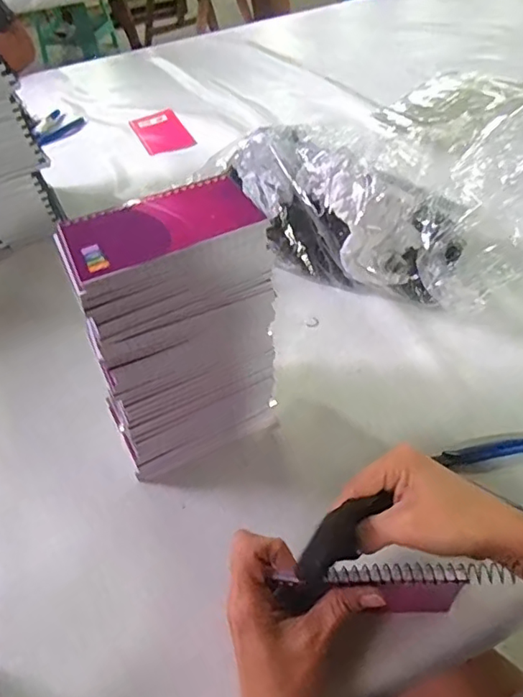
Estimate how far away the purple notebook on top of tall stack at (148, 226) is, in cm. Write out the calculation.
Edge pixels: (70, 258), (242, 191)
Physical span ~ 12.8 cm
Apparent span = sqrt((242 - 70)**2 + (258 - 191)**2) = 185 px
Focal length ~ 540 px
Depth = focal length * physical span / apparent span = 540 * 12.8 / 185 = 37.4 cm
